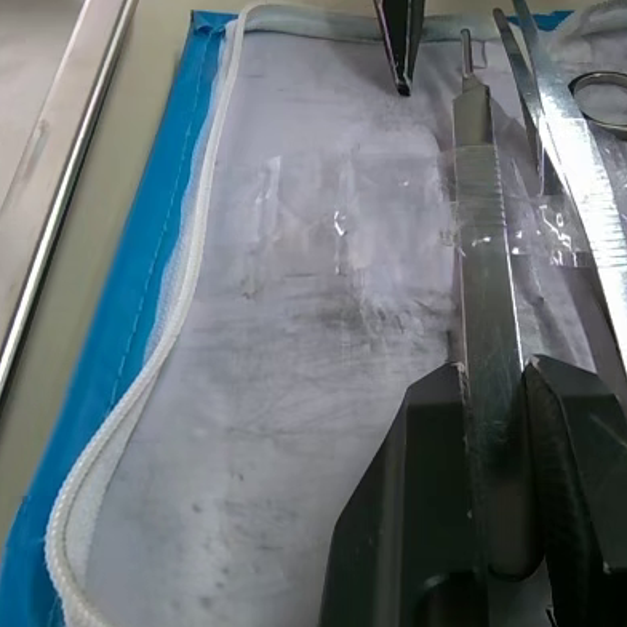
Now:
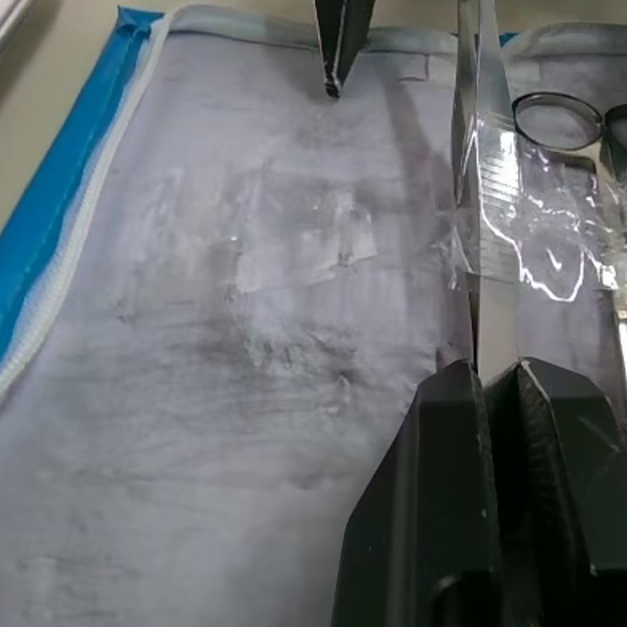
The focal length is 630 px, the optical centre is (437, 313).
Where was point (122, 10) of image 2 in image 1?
[196, 13]
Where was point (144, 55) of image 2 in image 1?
[225, 54]
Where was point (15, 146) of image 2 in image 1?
[117, 142]
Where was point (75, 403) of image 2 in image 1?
[218, 371]
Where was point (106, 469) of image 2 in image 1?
[254, 426]
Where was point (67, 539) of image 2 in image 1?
[231, 486]
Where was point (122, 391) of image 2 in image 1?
[257, 359]
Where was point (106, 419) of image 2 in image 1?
[247, 384]
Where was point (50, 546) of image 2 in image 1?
[217, 492]
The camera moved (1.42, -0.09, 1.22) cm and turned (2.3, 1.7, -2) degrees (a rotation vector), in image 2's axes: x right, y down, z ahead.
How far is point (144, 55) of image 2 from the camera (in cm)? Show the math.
In image 1: (225, 54)
Lens distortion: small
Corrected for the turn = (225, 54) rotated by (-2.3, -1.7, 2) degrees = (216, 73)
Shift in x = 216 - 144 = 72 px
Pixels from centre = 216 - 437 = -221 px
Depth = (focal length * move right - pixels from centre * move ahead) / shift = (630 * 1.42 - (-221) * 1.22) / 72 = (894.6 - (-269.62)) / 72 = 1164.22 / 72 = 16.2 cm
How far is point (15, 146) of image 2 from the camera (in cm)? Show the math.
In image 1: (117, 142)
Lens distortion: too large to triangulate
Depth by eye ≈ 14.2 cm
